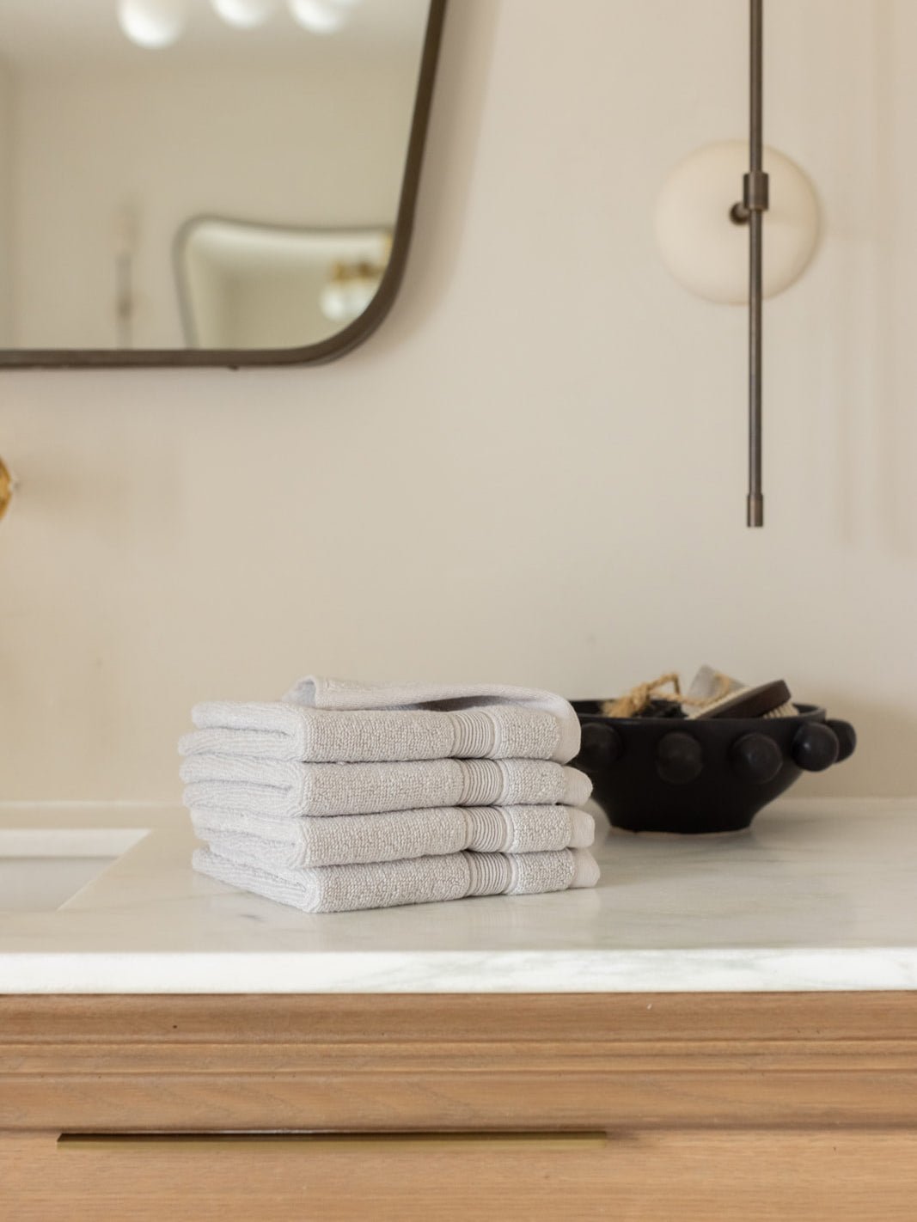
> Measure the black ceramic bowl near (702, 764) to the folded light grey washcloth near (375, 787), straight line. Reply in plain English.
The estimated distance from the folded light grey washcloth near (375, 787) to the black ceramic bowl near (702, 764) is 0.224 m.
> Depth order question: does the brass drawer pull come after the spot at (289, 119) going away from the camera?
no
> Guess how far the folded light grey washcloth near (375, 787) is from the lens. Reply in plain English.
The photo places the folded light grey washcloth near (375, 787) at a depth of 1.009 m.
